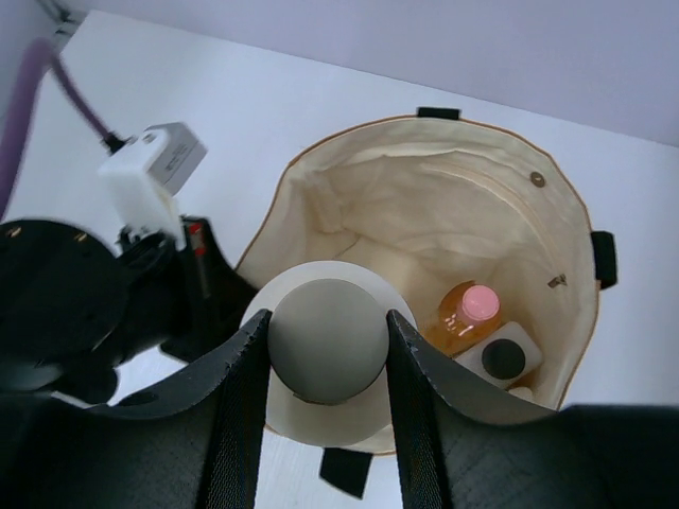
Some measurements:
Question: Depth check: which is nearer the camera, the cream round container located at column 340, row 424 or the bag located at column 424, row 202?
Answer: the cream round container

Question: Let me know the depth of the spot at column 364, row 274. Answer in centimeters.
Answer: ~16.0 centimeters

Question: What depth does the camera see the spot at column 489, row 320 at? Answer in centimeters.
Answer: ~37.6 centimeters

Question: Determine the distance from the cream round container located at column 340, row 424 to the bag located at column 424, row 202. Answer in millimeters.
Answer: ~317 millimeters

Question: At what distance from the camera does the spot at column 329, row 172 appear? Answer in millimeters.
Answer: ~369 millimeters

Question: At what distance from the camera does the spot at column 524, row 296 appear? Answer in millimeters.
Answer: ~401 millimeters

